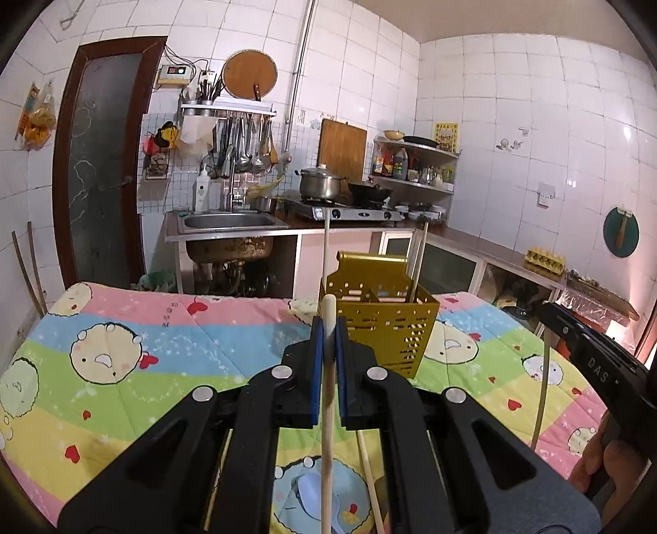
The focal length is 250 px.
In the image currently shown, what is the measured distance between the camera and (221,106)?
1173mm

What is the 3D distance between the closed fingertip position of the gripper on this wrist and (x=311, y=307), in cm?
36.4

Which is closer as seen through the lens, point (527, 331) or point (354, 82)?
point (527, 331)

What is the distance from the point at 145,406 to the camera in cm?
20.9

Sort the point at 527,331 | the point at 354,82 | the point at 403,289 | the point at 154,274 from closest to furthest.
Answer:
the point at 403,289 < the point at 527,331 < the point at 154,274 < the point at 354,82

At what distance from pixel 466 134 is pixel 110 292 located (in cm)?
245.1

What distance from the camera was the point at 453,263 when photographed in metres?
1.499

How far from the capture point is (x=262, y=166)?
1457mm

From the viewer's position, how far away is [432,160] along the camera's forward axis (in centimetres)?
198.5

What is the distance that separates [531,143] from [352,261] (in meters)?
2.000

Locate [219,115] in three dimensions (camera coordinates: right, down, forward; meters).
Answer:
(-0.631, -0.846, 1.193)

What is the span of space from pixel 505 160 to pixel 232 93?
79.43 inches

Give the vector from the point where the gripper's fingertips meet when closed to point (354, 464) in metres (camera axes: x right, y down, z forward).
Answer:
(0.027, 0.177, 0.072)

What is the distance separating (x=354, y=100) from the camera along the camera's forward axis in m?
1.731

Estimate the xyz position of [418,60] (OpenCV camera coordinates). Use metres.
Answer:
(0.957, -2.133, 1.929)

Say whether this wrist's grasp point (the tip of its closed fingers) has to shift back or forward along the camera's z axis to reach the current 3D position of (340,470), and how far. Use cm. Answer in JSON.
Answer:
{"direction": "forward", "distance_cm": 6.3}

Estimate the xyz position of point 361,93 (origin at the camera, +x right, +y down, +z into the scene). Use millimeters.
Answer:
(273, -1379, 1742)

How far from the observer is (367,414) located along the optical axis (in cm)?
6.3

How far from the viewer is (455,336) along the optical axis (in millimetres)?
439

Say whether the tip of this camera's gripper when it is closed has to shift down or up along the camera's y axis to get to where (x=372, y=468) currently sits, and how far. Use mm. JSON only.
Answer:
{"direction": "down", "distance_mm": 182}

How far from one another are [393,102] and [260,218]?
1.691 m

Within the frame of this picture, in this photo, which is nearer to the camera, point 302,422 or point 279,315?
point 302,422

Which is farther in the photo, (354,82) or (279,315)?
(354,82)

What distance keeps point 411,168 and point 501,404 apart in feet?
6.765

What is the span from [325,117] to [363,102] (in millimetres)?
421

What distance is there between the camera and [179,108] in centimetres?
107.2

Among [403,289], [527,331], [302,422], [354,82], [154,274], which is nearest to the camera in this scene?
[302,422]
